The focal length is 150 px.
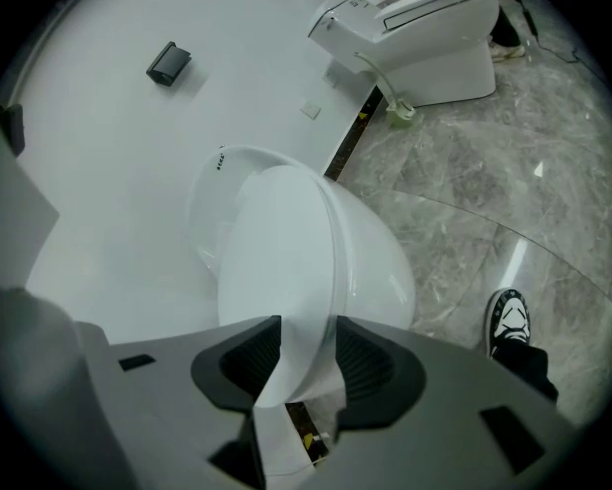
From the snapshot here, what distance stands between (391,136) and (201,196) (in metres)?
0.882

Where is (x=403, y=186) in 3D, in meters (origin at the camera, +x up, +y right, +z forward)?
(0.228, 0.380, 0.510)

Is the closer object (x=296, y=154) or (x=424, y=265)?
(x=424, y=265)

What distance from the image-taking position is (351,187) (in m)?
0.749

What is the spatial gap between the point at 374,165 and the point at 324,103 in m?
0.447

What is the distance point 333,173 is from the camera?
2.780 feet

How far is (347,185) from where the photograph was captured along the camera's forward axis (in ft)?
2.565

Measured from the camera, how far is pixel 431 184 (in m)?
0.419

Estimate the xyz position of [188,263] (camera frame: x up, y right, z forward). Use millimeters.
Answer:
(-106, -661, 726)

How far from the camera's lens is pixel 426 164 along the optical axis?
1.455 ft

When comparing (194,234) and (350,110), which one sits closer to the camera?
(194,234)

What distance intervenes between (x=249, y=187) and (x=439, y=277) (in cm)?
59.5

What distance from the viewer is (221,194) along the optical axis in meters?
0.413

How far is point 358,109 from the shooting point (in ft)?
2.357

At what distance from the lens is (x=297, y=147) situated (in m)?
0.708

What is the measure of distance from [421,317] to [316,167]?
830 mm

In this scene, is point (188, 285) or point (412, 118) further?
point (188, 285)

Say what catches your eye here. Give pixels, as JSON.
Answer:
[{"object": "dark fitting", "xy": [168, 62]}]
